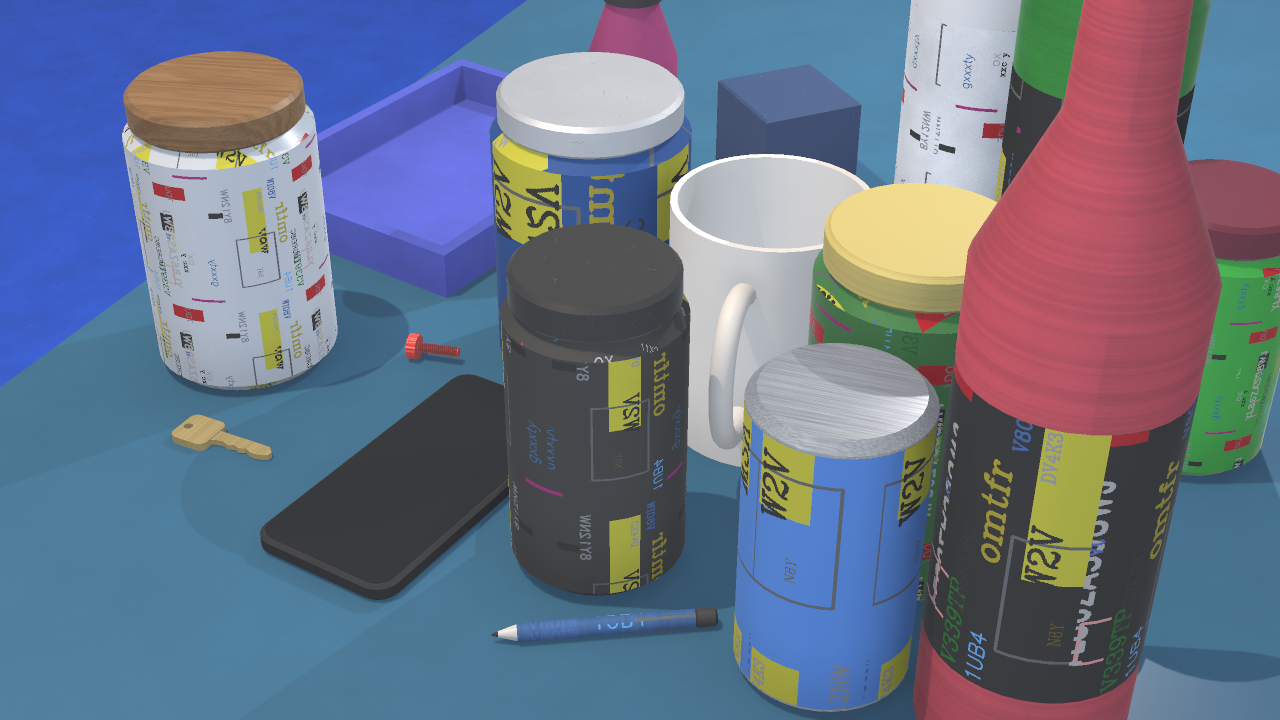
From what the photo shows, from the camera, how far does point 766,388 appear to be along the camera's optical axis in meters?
0.59

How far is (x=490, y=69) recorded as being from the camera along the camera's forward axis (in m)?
1.04

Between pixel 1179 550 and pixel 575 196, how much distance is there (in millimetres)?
289

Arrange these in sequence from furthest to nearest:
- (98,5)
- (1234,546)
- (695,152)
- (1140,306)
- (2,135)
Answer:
(98,5)
(2,135)
(695,152)
(1234,546)
(1140,306)

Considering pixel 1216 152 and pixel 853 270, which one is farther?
pixel 1216 152

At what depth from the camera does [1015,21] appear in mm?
774

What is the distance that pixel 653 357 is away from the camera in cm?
62.5

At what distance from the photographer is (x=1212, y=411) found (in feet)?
2.38

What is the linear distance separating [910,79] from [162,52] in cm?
213.2

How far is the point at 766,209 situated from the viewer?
77.9 cm

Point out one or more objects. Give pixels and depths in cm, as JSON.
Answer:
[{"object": "jar", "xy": [231, 218], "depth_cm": 74.8}, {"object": "pen", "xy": [610, 625], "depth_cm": 66.2}]

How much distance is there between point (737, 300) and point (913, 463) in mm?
139

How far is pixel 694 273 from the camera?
2.358 ft

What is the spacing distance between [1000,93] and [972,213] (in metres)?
0.17

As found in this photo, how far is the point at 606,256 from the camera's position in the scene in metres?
0.64

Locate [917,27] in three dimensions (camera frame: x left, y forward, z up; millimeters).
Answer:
(-128, 804, 153)

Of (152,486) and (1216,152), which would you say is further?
(1216,152)

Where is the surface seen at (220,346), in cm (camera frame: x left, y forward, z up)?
(18.8, 78.3, 0.6)
